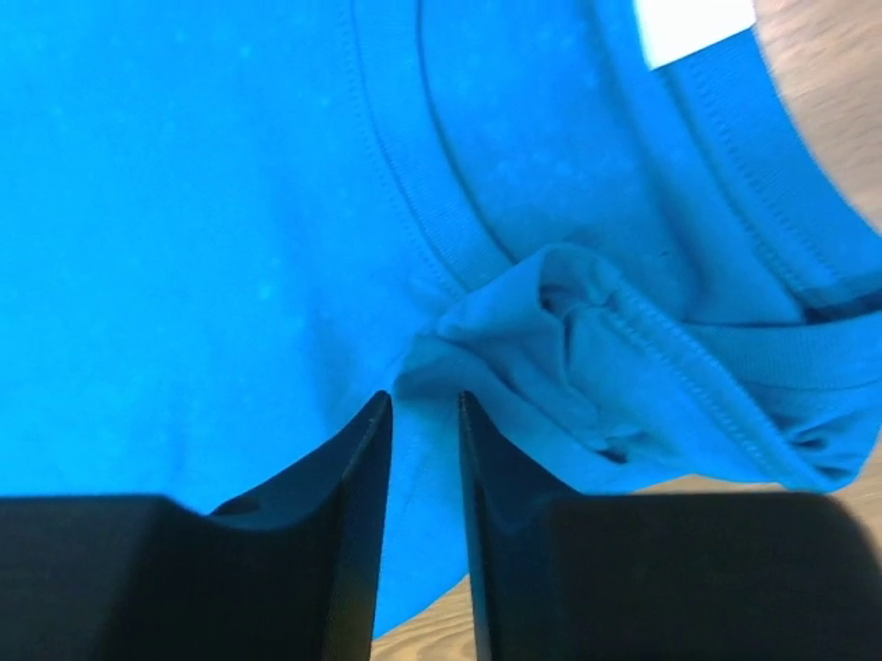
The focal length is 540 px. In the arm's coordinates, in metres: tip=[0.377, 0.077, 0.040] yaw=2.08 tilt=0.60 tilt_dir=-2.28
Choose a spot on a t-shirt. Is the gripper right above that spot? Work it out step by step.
T-shirt: at (280, 210)
Going straight down, the gripper lands at: (431, 391)
Error right in the image ~ -0.050 m
Error up in the image ~ 0.050 m
Image right, in the arm's axes = (cos(yaw), sin(yaw)) = (cos(2.08), sin(2.08)) = (-0.487, 0.873)
Image up, in the arm's axes = (-sin(yaw), cos(yaw)) = (-0.873, -0.487)
Move = error right * image right + error up * image up = -0.050 * (-0.487, 0.873) + 0.050 * (-0.873, -0.487) = (-0.019, -0.068) m
Target = tip + move = (0.377, 0.077) + (-0.019, -0.068) = (0.358, 0.009) m
Length of the move = sqrt((-0.019)**2 + (-0.068)**2) = 0.071 m
Lined up (within 0.02 m)? 0.071 >= 0.02, so no
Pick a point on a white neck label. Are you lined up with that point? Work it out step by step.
White neck label: at (678, 28)
Going straight down, the gripper lands at: (431, 391)
Error right in the image ~ 0.058 m
Error up in the image ~ 0.092 m
Image right, in the arm's axes = (cos(yaw), sin(yaw)) = (cos(2.08), sin(2.08)) = (-0.487, 0.873)
Image up, in the arm's axes = (-sin(yaw), cos(yaw)) = (-0.873, -0.487)
Move = error right * image right + error up * image up = 0.058 * (-0.487, 0.873) + 0.092 * (-0.873, -0.487) = (-0.109, 0.006) m
Target = tip + move = (0.377, 0.077) + (-0.109, 0.006) = (0.268, 0.083) m
Length of the move = sqrt((-0.109)**2 + 0.006**2) = 0.109 m
Lined up (within 0.02 m)? 0.109 >= 0.02, so no
